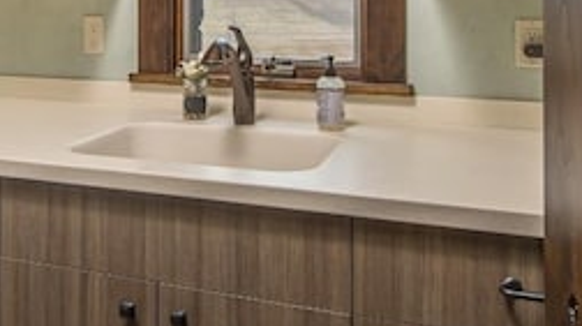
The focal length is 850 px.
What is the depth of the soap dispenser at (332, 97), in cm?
196.1
